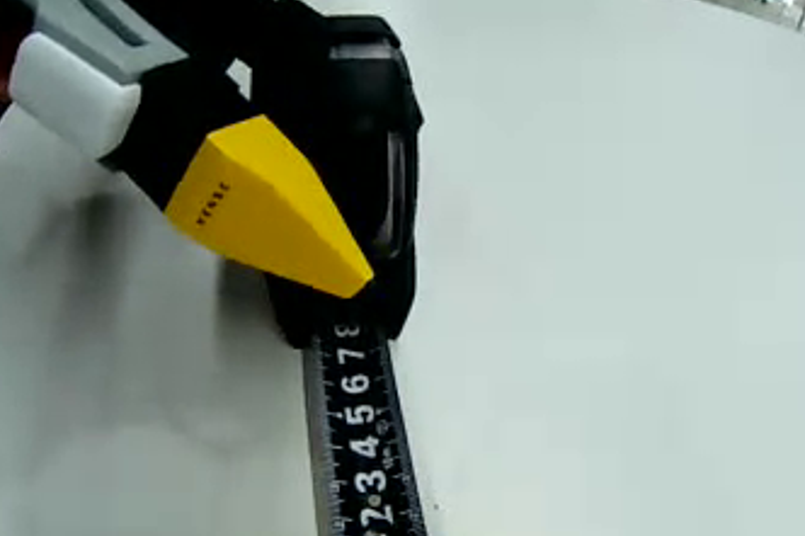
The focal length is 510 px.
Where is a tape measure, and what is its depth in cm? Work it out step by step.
Location: (364, 474)
Endpoints: (316, 473), (408, 453)
Span in pixels = √((408 - 316)² + (473 - 453)²) = 94 px
True span ≈ 2.4 cm
Distance = focal length × true span / span in pixels = 510 × 2.4 / 94 = 13.0 cm
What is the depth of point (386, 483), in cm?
12.1
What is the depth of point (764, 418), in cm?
14.6
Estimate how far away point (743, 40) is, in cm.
39.5
